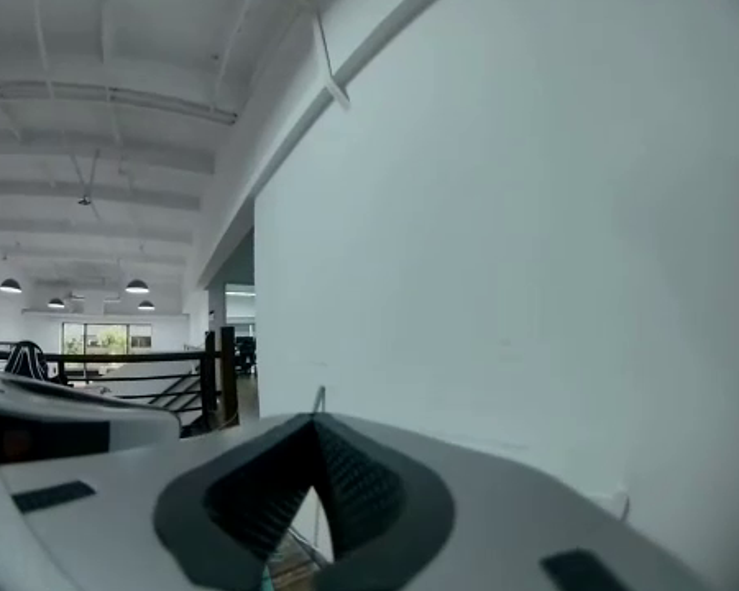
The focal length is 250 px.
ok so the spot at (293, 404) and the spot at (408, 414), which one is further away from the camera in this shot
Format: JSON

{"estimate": "spot at (293, 404)"}

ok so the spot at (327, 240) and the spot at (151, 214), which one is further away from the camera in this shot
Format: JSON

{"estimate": "spot at (151, 214)"}

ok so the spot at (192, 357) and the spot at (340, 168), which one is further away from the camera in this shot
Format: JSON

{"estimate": "spot at (192, 357)"}

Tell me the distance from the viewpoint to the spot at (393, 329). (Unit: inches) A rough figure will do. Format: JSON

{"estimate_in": 26}

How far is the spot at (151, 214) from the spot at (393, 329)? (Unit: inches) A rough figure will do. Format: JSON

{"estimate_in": 188}

